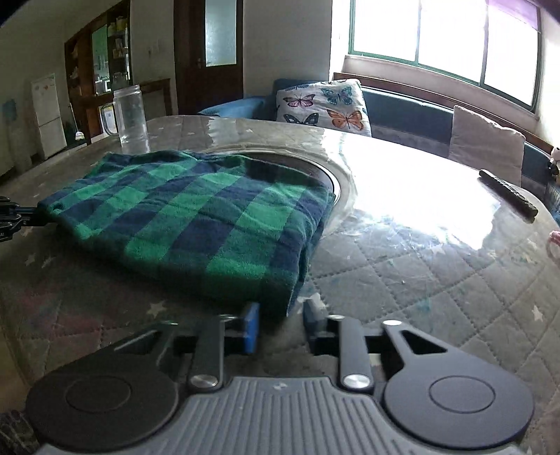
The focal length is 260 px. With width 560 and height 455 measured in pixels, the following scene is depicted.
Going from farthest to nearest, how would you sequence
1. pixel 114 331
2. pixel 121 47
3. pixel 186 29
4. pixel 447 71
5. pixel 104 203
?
pixel 121 47, pixel 186 29, pixel 447 71, pixel 104 203, pixel 114 331

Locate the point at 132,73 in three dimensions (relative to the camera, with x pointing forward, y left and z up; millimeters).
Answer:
(2394, 1866, 2149)

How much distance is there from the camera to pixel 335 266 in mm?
224

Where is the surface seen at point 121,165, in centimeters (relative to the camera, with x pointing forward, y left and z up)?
(35.5, 25.5, 12.5)

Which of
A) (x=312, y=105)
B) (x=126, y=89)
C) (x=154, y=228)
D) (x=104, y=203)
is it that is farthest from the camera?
(x=312, y=105)

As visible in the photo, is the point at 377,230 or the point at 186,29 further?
the point at 186,29

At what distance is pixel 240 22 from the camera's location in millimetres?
1663

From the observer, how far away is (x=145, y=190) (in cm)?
27.6

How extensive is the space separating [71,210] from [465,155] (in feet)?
6.32

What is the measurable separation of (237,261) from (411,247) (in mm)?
177

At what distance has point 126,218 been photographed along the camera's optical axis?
0.23m

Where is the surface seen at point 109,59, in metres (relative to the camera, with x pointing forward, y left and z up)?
(2.419, 2.435, 2.624)

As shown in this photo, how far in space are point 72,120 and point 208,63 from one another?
10.705ft

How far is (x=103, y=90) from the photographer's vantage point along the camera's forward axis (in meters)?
3.38

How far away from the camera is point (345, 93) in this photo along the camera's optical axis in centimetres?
149.2

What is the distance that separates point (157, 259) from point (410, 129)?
1.89m

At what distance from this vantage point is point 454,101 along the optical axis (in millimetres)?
1595

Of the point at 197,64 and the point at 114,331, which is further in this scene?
the point at 197,64

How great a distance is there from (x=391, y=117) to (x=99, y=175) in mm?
1821

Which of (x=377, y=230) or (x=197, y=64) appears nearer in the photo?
(x=377, y=230)

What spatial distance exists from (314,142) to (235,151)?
0.533 feet

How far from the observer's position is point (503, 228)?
0.941 ft

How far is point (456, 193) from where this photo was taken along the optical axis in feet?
1.19
